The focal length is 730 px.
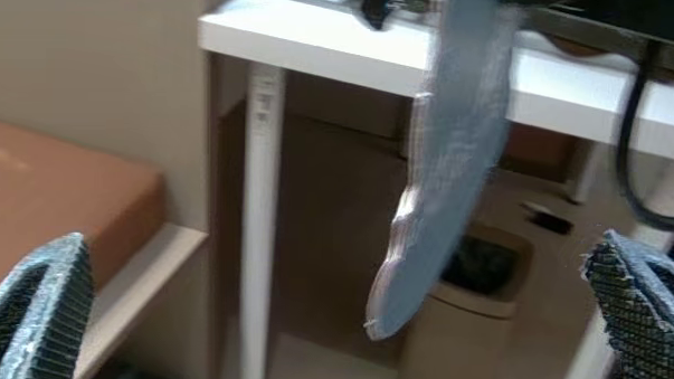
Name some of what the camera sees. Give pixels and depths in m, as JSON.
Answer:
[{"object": "beige bin", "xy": [459, 359], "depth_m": 1.204}]

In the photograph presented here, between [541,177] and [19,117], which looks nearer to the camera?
[19,117]

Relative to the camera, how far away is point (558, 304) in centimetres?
160.6

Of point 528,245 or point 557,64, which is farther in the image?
point 528,245

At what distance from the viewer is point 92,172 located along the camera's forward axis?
901 mm

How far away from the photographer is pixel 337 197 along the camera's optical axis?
185.1 cm

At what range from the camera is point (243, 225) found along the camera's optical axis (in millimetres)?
1091

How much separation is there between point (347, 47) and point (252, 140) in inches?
7.23

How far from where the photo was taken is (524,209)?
1889 millimetres

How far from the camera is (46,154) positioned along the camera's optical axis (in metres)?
0.921

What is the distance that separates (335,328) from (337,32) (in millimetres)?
760

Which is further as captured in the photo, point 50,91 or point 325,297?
point 325,297

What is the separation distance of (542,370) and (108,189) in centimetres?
94.8

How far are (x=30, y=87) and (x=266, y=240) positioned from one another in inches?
14.54

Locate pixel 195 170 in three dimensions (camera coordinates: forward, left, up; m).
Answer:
(0.932, 0.182, 0.024)

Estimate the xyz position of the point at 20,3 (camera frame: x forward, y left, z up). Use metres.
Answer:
(0.894, 0.387, 0.225)

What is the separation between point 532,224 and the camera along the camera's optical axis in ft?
6.029

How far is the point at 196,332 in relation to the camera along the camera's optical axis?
108.2 centimetres
